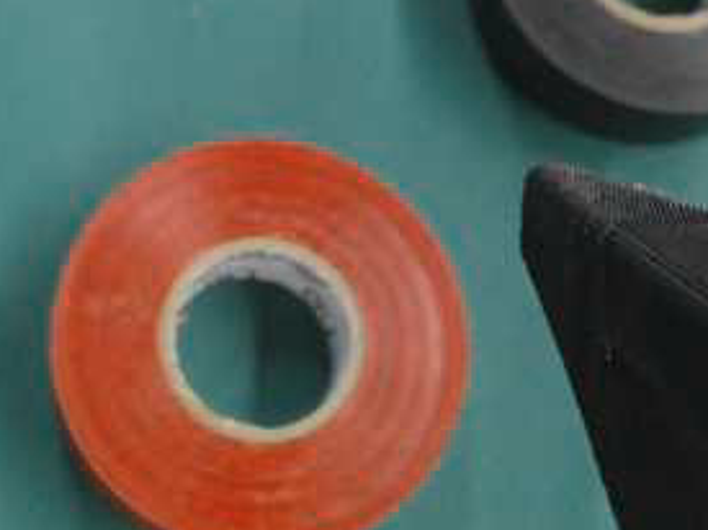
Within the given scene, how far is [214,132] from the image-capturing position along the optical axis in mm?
314

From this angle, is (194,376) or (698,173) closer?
(194,376)

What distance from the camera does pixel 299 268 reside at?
294mm

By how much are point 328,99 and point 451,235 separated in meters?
0.036

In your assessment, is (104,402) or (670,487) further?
(104,402)

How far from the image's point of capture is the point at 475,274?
317mm

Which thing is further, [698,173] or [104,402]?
[698,173]

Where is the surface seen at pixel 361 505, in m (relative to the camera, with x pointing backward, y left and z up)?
(-0.282, -0.001, -0.041)

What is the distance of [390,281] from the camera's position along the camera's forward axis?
293 mm

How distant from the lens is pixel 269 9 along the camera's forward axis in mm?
324

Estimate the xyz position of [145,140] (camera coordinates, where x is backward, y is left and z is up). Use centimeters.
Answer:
(-31.0, 4.0, 2.4)

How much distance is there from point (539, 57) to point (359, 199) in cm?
4.8

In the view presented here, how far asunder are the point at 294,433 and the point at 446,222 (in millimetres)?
59

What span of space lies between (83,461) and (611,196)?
15.1 centimetres

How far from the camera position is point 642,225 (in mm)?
139

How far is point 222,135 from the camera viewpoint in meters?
0.314

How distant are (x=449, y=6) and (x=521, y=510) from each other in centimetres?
10.1

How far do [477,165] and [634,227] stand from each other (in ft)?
0.608

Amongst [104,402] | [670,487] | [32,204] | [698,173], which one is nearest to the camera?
[670,487]

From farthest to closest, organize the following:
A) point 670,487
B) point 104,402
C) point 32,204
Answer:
1. point 32,204
2. point 104,402
3. point 670,487

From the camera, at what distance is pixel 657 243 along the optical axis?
134 millimetres

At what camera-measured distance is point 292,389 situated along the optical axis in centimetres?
30.3

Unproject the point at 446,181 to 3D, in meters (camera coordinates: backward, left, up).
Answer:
(-0.321, -0.018, 0.016)
